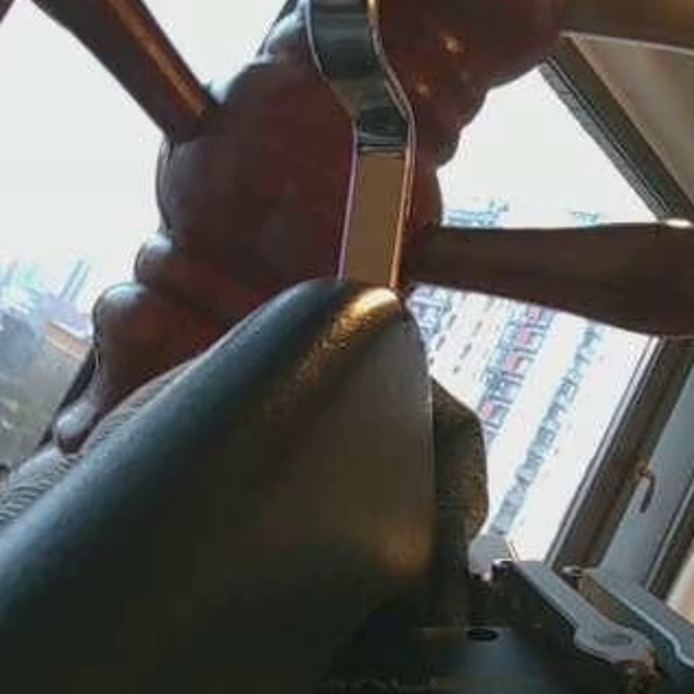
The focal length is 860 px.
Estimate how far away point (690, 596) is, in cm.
214.0
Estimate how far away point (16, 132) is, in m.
1.236
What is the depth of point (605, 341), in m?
2.115
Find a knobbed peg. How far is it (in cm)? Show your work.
Location: (664, 280)
Edge pixels: (640, 330), (650, 226)
Size in the image = √((650 - 640)² + (330 - 226)²) = 104 px
True size ≈ 2.5 cm
Depth = focal length · true size / size in the image = 860 · 2.5 / 104 = 20.7 cm
